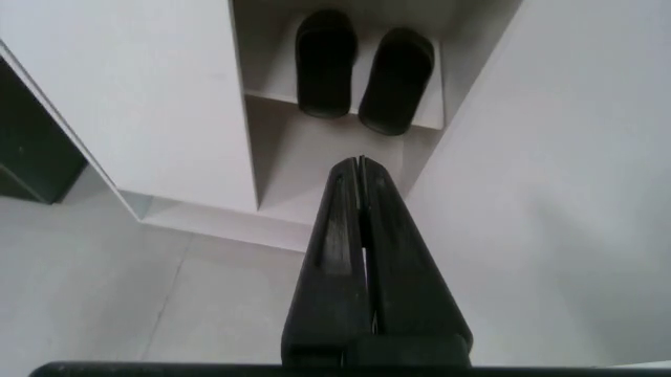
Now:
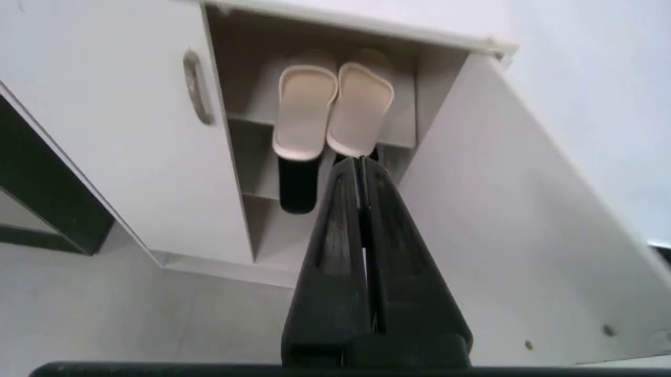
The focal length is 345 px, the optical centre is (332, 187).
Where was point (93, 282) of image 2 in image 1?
[55, 239]
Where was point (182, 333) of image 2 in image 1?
[159, 303]
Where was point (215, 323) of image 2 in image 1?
[202, 292]
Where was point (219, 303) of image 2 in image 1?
[208, 267]
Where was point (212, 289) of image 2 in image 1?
[200, 251]
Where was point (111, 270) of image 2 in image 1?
[78, 226]
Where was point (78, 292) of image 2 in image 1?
[34, 250]
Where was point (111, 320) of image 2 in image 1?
[71, 285]
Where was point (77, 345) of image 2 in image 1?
[23, 314]
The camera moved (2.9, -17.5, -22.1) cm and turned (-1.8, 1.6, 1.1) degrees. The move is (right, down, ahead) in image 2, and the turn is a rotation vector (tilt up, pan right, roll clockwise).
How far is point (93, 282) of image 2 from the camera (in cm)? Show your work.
In image 1: (55, 239)
Lens distortion: small
Corrected for the turn = (55, 239) rotated by (1.8, -1.6, -1.1) degrees = (41, 235)
Shift in x = 41 - 93 = -52 px
Pixels from centre = 41 - 332 = -291 px
Depth = (focal length * move right - pixels from centre * move ahead) / shift = (345 * 2.9 - (-291) * (-22.1)) / (-52) = (1000.5 - 6431.1) / (-52) = -5430.6 / (-52) = 104.4 cm
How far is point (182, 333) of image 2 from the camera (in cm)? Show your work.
In image 1: (159, 303)
Lens distortion: small
Corrected for the turn = (159, 303) rotated by (1.8, -1.6, -1.1) degrees = (151, 296)
Shift in y = 296 - 333 = -37 px
Pixels from centre = 296 - 187 = 109 px
Depth = (focal length * move down - pixels from centre * move ahead) / shift = (345 * (-17.5) - 109 * (-22.1)) / (-37) = (-6037.5 - (-2408.9)) / (-37) = -3628.6 / (-37) = 98.1 cm
